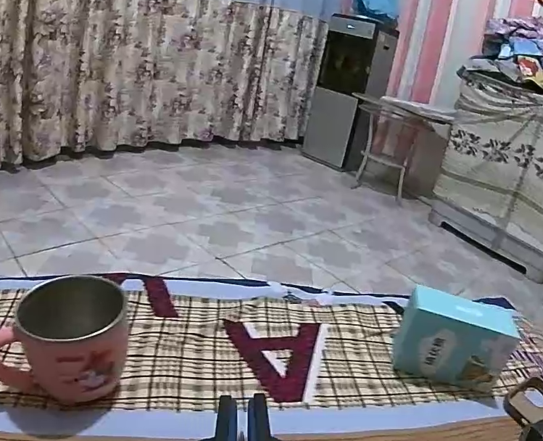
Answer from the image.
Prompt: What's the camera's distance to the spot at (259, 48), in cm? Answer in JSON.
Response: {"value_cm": 270.8}

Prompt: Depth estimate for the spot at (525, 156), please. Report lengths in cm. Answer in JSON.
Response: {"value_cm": 192.2}

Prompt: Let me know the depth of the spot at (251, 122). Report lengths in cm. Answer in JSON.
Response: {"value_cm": 291.9}

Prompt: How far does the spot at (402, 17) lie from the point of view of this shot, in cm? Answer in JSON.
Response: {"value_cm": 273.8}

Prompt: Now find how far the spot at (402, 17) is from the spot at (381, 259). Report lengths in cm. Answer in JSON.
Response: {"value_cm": 187.6}

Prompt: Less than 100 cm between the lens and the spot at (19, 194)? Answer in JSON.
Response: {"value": false}

